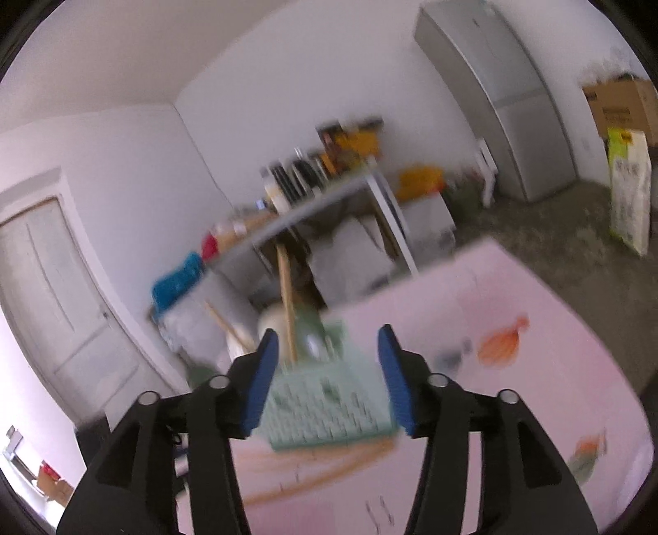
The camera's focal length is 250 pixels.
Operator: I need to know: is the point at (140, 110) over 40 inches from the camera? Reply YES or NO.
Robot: YES
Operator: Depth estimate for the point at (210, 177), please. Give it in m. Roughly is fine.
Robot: 2.53
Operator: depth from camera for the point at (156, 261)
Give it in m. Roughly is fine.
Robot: 1.68
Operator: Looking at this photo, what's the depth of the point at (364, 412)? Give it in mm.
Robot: 227
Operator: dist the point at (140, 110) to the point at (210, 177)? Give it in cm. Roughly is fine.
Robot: 130
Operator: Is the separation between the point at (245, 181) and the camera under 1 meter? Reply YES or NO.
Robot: NO
